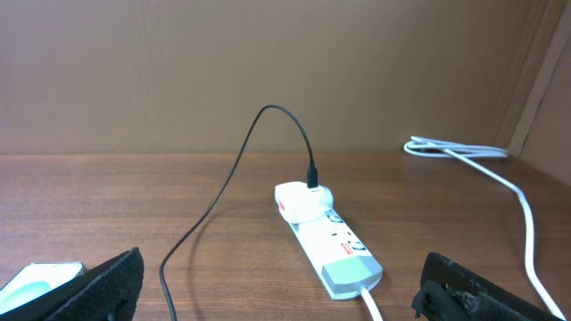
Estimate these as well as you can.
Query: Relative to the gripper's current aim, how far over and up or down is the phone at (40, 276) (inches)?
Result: left 10.4 inches; down 6.8 inches
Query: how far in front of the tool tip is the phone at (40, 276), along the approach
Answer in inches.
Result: approx. 6.2 inches
